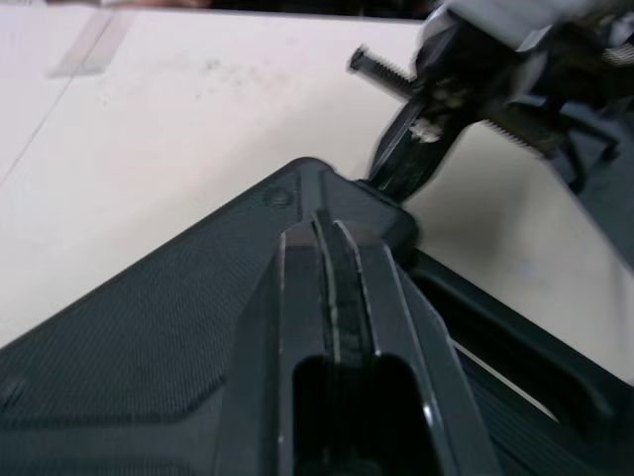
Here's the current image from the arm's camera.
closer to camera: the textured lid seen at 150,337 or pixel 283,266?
The nearer one is pixel 283,266.
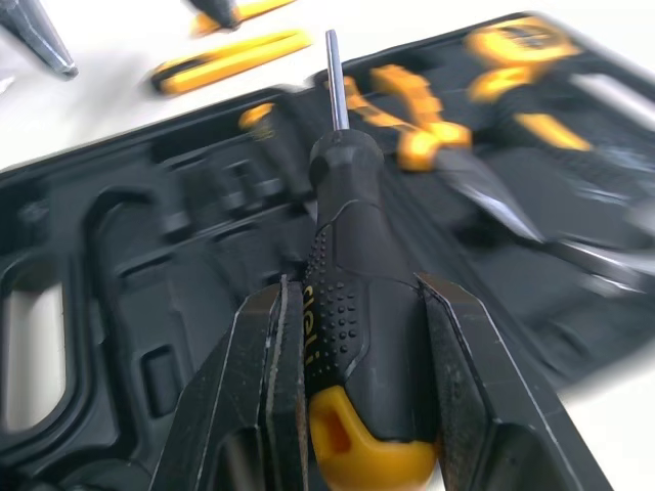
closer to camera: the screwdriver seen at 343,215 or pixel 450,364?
The nearer one is pixel 450,364.
